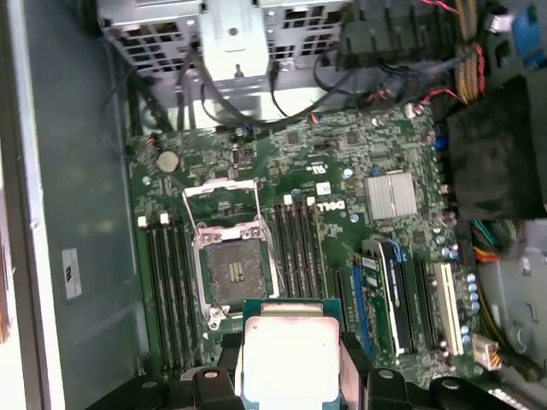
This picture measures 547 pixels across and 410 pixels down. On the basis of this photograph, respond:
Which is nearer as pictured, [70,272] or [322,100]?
[70,272]

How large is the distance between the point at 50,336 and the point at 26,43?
15.5 cm

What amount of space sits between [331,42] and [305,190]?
14.3 cm

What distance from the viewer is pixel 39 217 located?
0.574ft

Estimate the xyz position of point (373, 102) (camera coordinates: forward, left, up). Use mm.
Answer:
(334, -101, 104)

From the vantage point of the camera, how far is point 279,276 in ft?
1.07

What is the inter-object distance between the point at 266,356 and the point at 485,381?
0.30 m

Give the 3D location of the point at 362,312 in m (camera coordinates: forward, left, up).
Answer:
(0.318, -0.086, -0.098)

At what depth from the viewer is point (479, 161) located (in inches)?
10.82

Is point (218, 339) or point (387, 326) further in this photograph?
point (218, 339)

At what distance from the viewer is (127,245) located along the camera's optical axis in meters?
0.31

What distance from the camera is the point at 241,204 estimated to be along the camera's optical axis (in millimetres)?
329

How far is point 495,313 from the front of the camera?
1.058 feet

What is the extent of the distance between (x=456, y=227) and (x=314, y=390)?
0.25 meters

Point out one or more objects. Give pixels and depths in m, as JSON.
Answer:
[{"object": "cpu", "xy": [287, 358], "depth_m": 0.145}]

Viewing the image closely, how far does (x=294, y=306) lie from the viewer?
0.510 feet

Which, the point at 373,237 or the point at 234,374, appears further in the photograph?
the point at 373,237

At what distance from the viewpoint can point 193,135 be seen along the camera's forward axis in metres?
0.33
